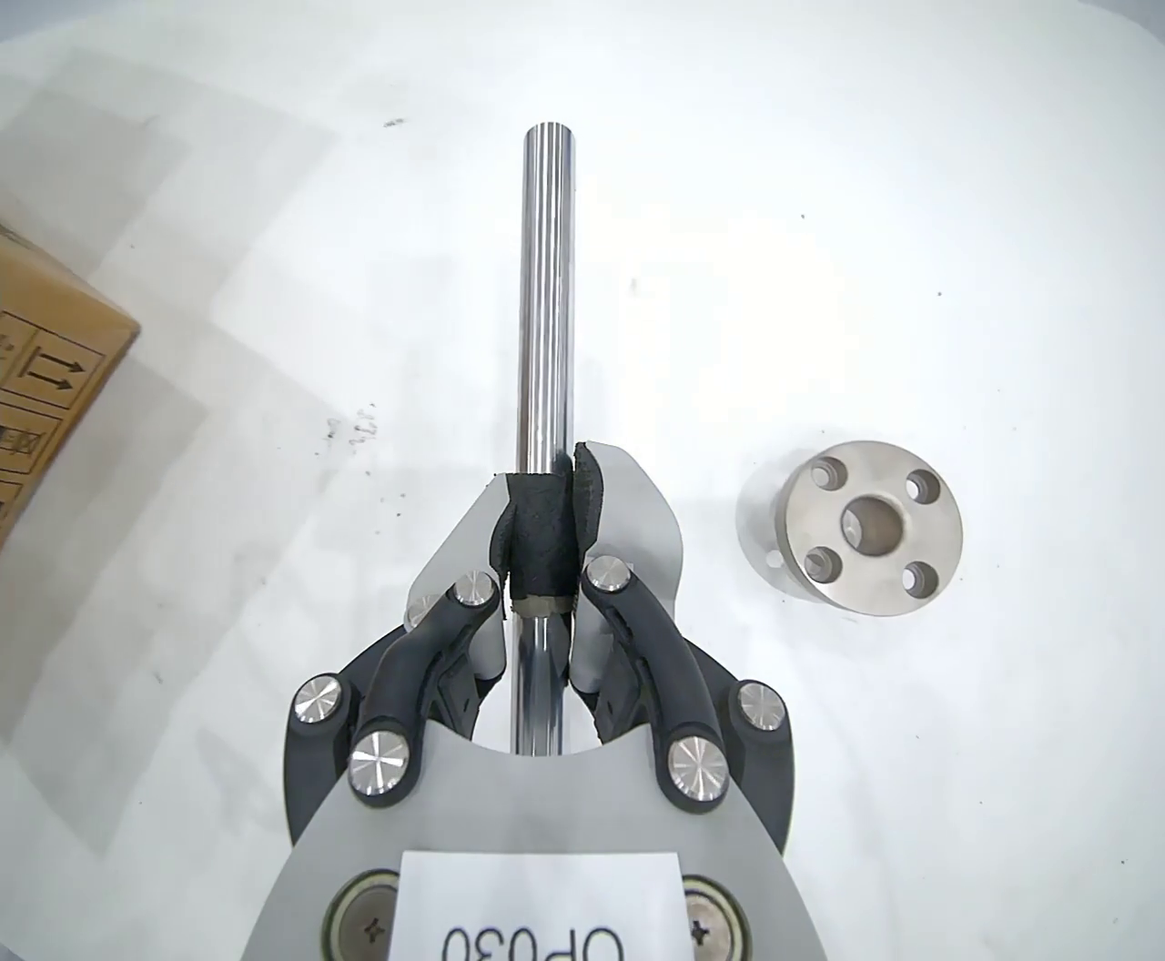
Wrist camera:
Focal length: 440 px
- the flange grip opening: 0.061 m
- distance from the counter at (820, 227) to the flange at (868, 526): 0.132 m
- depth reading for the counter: 0.182 m
